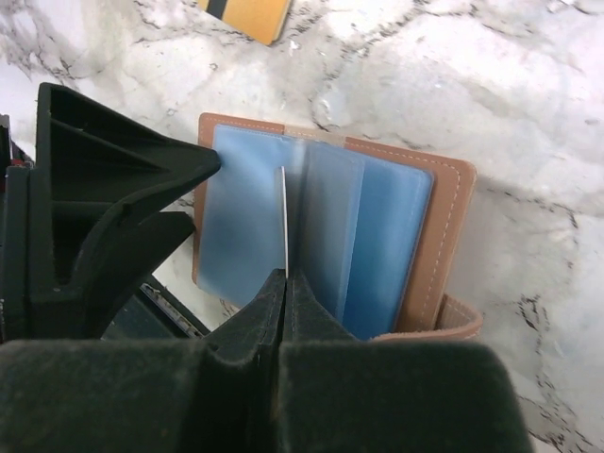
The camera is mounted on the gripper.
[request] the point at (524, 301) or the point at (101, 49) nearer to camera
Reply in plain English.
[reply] The point at (524, 301) is closer to the camera.
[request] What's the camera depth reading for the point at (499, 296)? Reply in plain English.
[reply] 5 inches.
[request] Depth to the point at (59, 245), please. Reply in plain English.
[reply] 5 inches, roughly.
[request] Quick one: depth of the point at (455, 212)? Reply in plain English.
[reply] 5 inches.
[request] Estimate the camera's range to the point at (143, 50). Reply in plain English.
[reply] The camera is 9 inches from the point at (143, 50).
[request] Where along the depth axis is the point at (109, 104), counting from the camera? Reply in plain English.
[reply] 10 inches from the camera.
